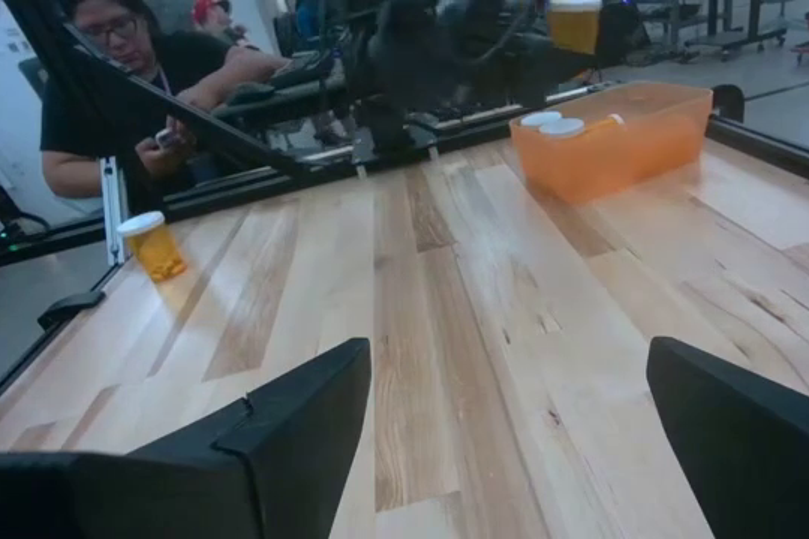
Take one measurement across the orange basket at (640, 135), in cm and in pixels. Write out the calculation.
Real size ≈ 20.0 cm
Edge pixels: (523, 169), (710, 108)
Size in the image = √((710 - 523)² + (169 - 108)²) = 197 px
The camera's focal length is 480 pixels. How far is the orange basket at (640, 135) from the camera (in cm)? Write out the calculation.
Depth = focal length × real size / size in the image = 480 × 20.0 / 197 = 48.7 cm
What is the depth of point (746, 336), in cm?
29.1
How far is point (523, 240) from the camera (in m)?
0.448
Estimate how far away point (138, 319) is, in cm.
46.6
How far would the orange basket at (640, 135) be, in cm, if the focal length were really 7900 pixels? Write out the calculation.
Depth = focal length × real size / size in the image = 7900 × 20.0 / 197 = 802.0 cm
